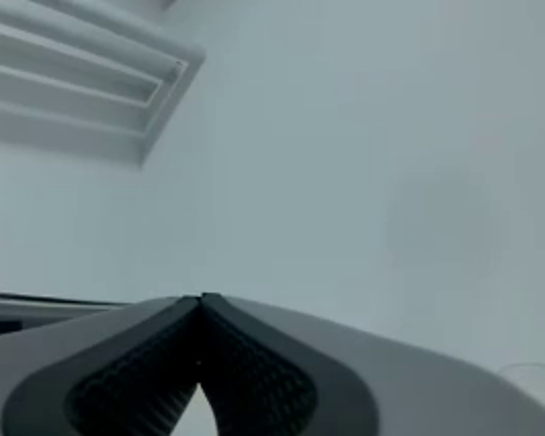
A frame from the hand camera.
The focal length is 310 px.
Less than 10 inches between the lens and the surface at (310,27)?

no

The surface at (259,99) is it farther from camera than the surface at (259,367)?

yes

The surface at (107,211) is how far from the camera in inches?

Somewhere near 52.9 inches.

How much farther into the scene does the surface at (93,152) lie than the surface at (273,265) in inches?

About 13.4 inches.

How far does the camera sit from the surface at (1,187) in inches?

38.1 inches from the camera.

